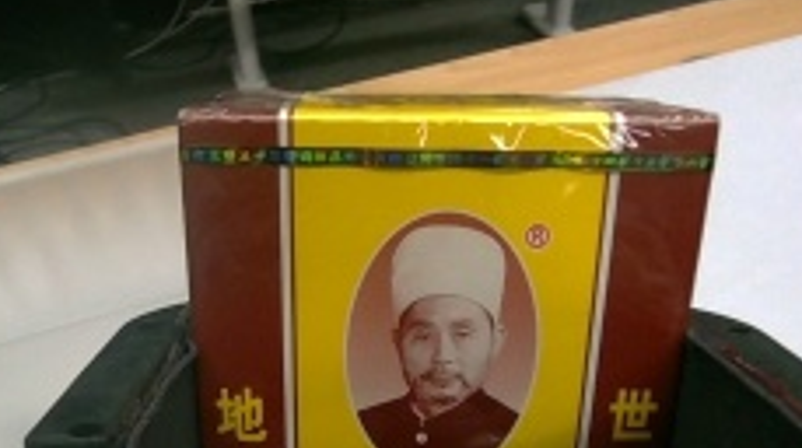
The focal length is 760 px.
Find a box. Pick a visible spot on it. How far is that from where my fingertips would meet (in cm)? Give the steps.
Where the fingertips would meet: at (422, 366), depth ≈ 11.4 cm
Box: at (443, 239), depth ≈ 8.1 cm
Ahead = object depth − fingertip depth = 8.1 − 11.4 = -3.3 cm
Right of the fingertips ≈ -0.1 cm
Down from the fingertips ≈ -1.5 cm
Distance = √(ahead² + right² + down²) = √((-3.3)² + (-0.1)² + (-1.5)²) = 3.6 cm
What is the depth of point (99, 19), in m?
1.381
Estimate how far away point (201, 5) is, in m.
1.643
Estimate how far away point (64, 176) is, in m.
0.240
